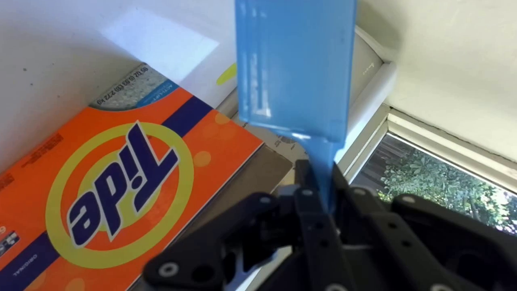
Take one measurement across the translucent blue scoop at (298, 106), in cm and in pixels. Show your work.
Actual span ≈ 5.5 cm
Edge pixels: (238, 106), (348, 106)
Span in pixels = 348 − 238 = 110 px
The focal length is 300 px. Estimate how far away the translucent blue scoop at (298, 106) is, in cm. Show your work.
Distance = focal length × actual span / span in pixels = 300 × 5.5 / 110 = 15.0 cm
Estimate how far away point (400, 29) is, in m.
0.61
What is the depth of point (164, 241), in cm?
22.8
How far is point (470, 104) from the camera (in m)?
0.65
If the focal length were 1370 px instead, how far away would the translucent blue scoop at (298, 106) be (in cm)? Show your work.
Distance = focal length × actual span / span in pixels = 1370 × 5.5 / 110 = 68.5 cm
